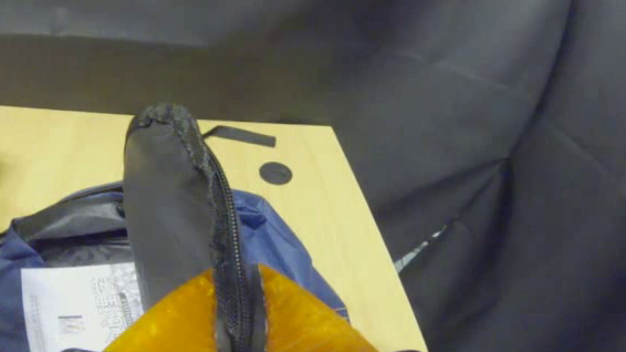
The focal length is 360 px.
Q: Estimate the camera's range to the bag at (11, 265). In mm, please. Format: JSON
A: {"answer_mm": 318}
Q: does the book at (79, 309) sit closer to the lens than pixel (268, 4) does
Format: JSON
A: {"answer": true}
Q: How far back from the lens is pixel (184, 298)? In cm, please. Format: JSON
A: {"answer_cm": 11.1}
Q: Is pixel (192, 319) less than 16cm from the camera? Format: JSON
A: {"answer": true}
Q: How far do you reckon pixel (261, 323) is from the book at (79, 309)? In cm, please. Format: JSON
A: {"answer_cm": 35.0}
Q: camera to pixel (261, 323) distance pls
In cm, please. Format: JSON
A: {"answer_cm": 10.2}
